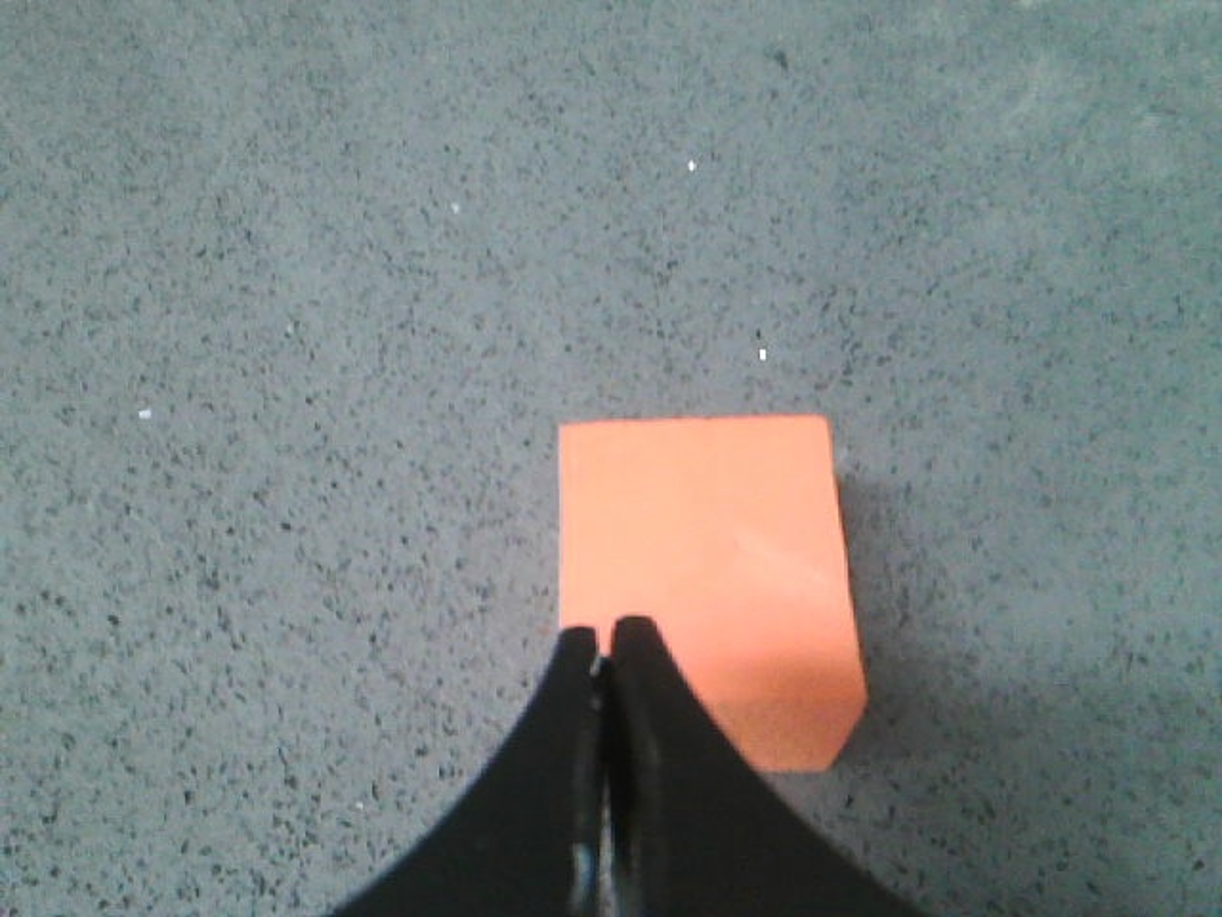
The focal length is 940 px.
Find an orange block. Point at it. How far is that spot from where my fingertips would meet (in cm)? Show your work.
Where the fingertips would meet: pixel (628, 694), depth ~ 11.7 cm
Orange block: pixel (697, 520), depth ~ 19.6 cm
Ahead = object depth - fingertip depth = 19.6 - 11.7 = 7.9 cm
Right of the fingertips ~ 1.7 cm
Down from the fingertips ~ -1.4 cm
Straight-line distance = sqrt(ahead**2 + right**2 + down**2) = sqrt(7.9**2 + 1.7**2 + (-1.4)**2) = 8.2 cm
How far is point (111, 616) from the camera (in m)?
0.255
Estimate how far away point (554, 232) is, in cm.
32.5
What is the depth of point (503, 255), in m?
0.320
